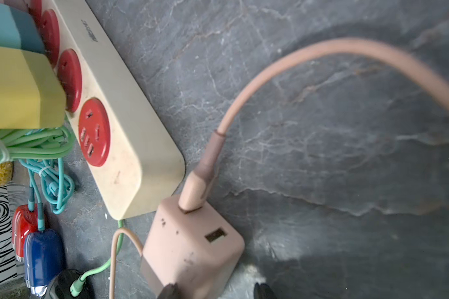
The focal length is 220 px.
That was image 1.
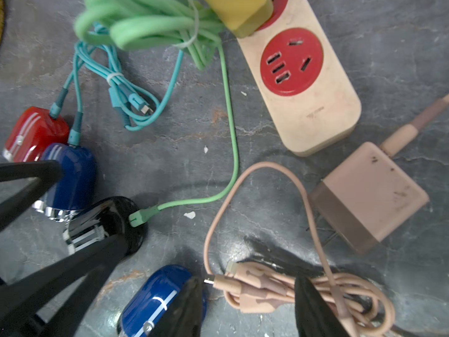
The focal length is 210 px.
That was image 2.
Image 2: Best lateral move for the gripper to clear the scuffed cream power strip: left.
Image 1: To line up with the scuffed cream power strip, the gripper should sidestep left.
